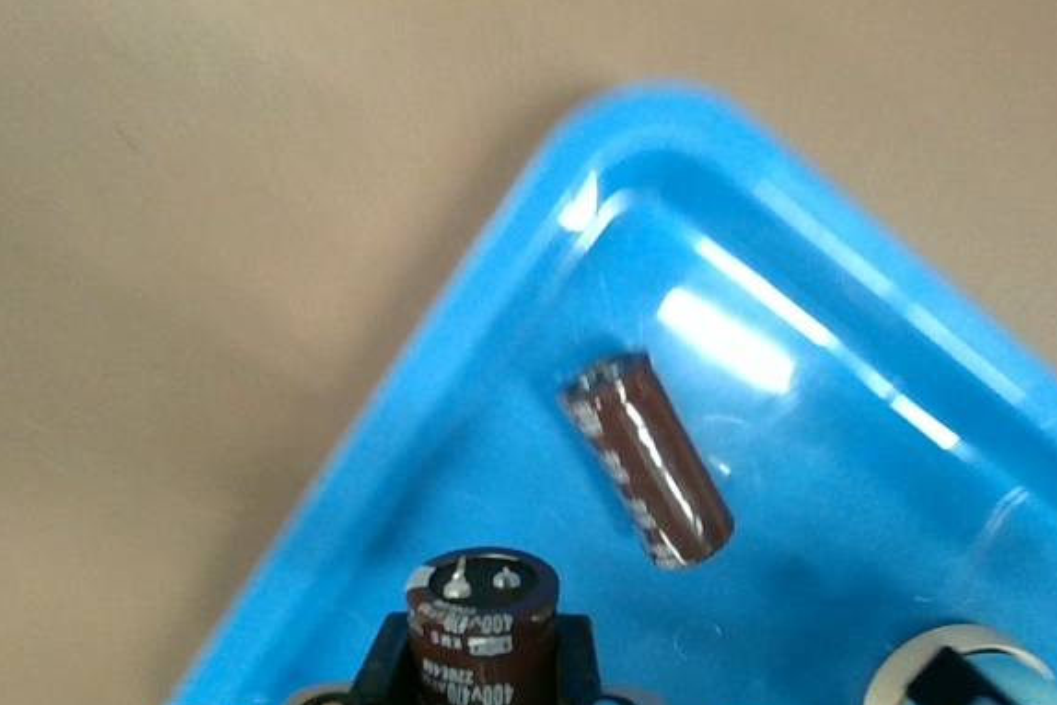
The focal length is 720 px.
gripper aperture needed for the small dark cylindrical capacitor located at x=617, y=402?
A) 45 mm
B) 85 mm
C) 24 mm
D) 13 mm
C)
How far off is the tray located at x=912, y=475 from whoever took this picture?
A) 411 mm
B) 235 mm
B)
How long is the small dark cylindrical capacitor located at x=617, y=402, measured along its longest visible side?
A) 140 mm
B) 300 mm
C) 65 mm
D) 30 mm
C)
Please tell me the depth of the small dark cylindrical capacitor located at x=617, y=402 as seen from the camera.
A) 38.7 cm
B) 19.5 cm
B)
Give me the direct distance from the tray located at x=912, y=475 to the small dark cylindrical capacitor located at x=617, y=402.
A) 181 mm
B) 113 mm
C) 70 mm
B)
